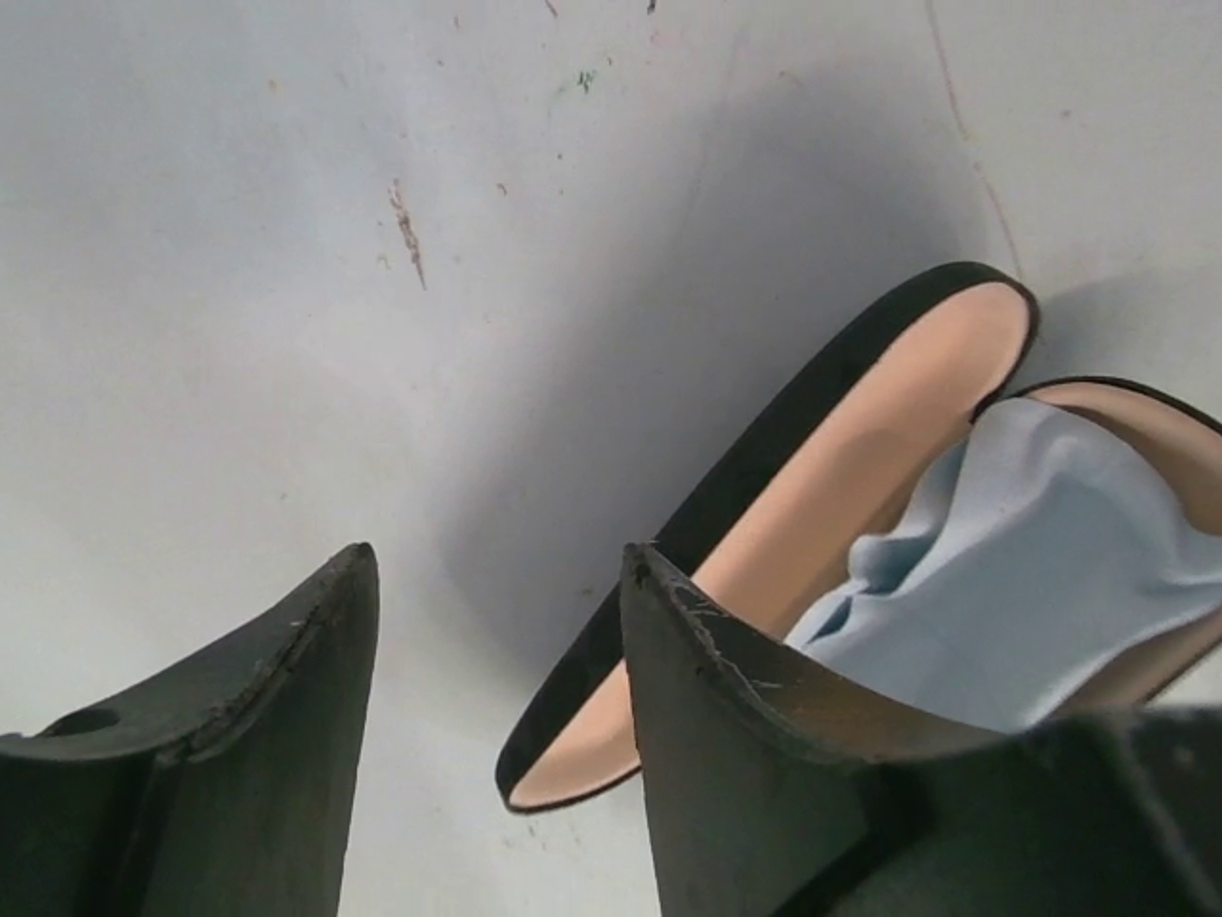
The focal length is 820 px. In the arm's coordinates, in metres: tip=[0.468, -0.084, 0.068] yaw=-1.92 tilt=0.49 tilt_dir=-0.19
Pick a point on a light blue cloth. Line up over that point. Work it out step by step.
Light blue cloth: pixel (1030, 574)
Spot straight below the gripper: (518, 447)
Gap right in the picture ≈ 0.111 m
Gap up in the picture ≈ -0.015 m
Picture right, in the arm's axes = (cos(yaw), sin(yaw)) = (cos(-1.92), sin(-1.92)) = (-0.342, -0.940)
Picture up, in the arm's axes = (-sin(yaw), cos(yaw)) = (0.940, -0.342)
Move = gap right × picture right + gap up × picture up = 0.111 × (-0.342, -0.940) + (-0.015) × (0.940, -0.342) = (-0.052, -0.099) m
New position = tip + move = (0.468, -0.084) + (-0.052, -0.099) = (0.416, -0.183) m
Length of the move = √((-0.052)² + (-0.099)²) = 0.112 m
Lined up already (within 0.02 m)? 0.112 ≥ 0.02, so no
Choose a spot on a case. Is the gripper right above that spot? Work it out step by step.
Case: pixel (839, 469)
Spot straight below the gripper: (518, 447)
Gap right in the picture ≈ 0.068 m
Gap up in the picture ≈ 0.008 m, ignoring height (the point only appears below the landing spot because of the viewpoint)
Picture right, in the arm's axes = (cos(yaw), sin(yaw)) = (cos(-1.92), sin(-1.92)) = (-0.342, -0.940)
Picture up, in the arm's axes = (-sin(yaw), cos(yaw)) = (0.940, -0.342)
Move = gap right × picture right + gap up × picture up = 0.068 × (-0.342, -0.940) + 0.008 × (0.940, -0.342) = (-0.016, -0.067) m
New position = tip + move = (0.468, -0.084) + (-0.016, -0.067) = (0.452, -0.151) m
Length of the move = √((-0.016)² + (-0.067)²) = 0.069 m
Lined up (within 0.02 m)? 0.069 ≥ 0.02, so no
